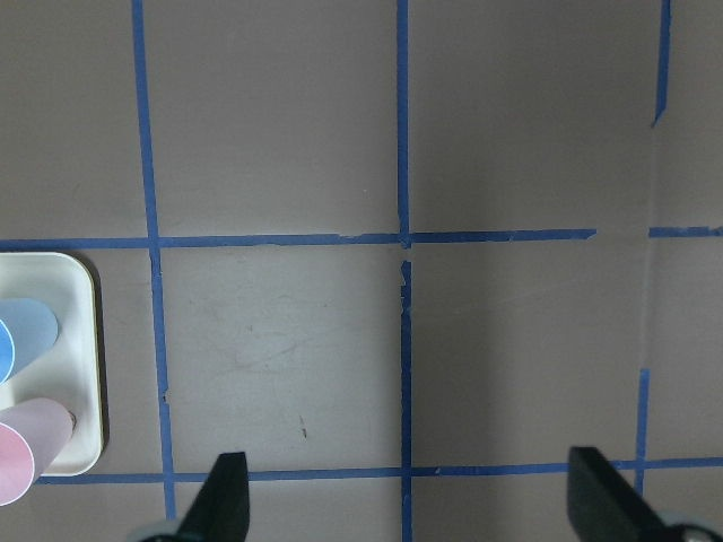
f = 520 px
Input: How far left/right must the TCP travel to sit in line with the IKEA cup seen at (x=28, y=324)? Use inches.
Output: left 12.2
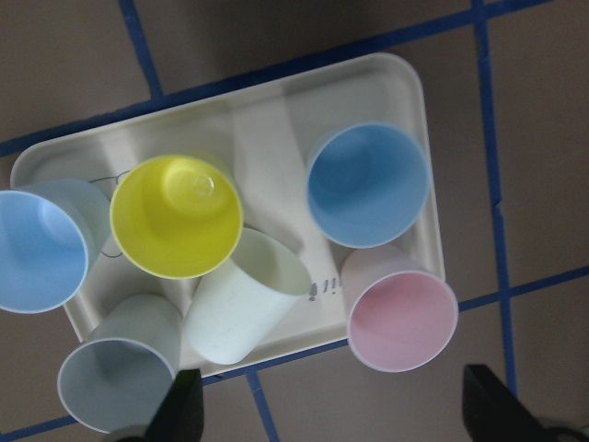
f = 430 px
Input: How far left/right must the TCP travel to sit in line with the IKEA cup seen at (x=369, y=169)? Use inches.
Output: right 1.6
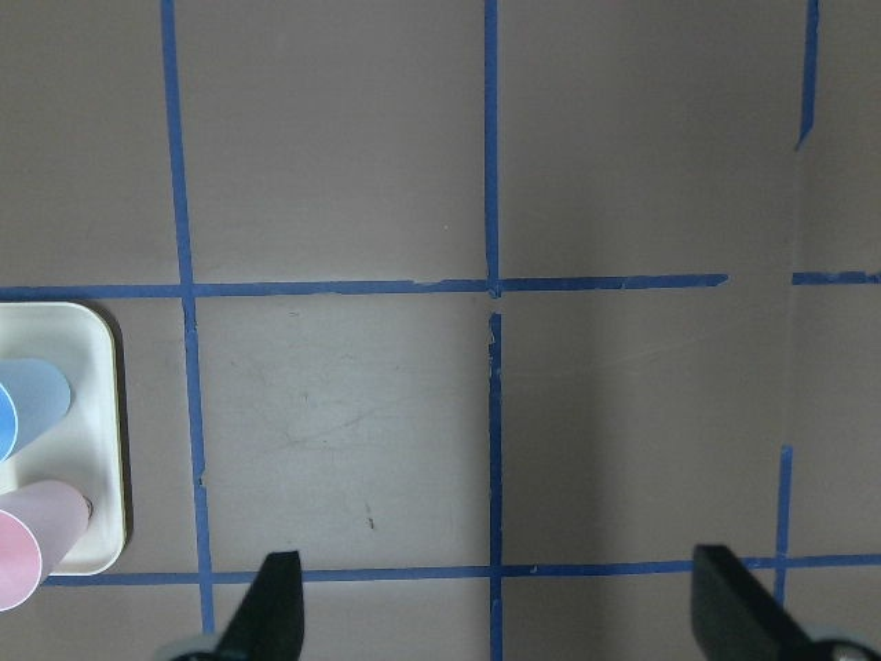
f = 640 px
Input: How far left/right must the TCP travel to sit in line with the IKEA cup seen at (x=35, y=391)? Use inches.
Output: left 12.1
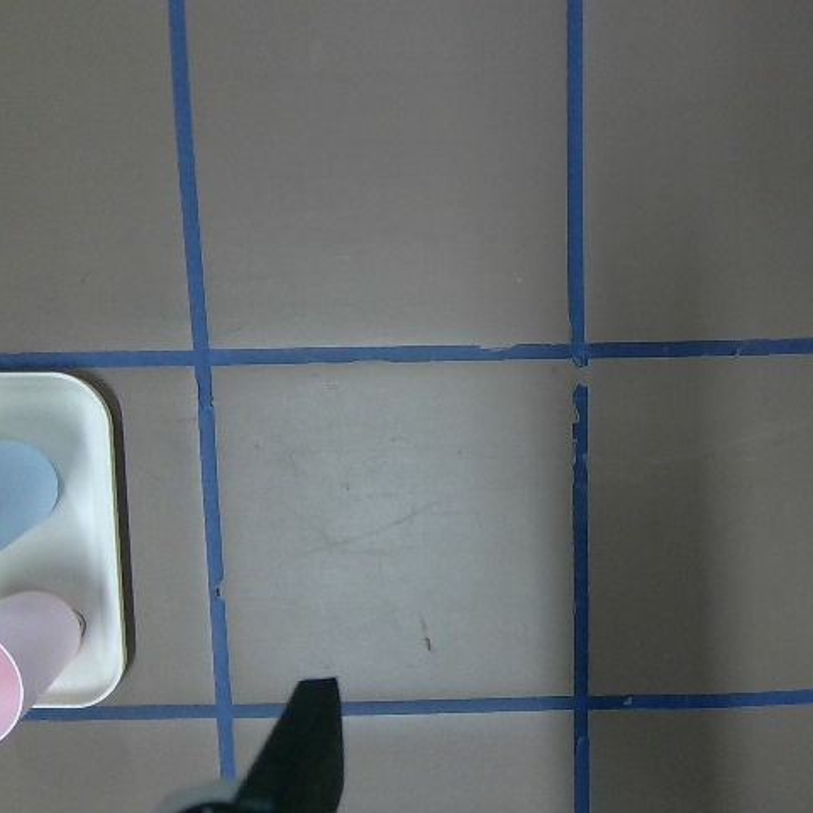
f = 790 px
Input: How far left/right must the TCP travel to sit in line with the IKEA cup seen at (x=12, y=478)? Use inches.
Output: left 12.1
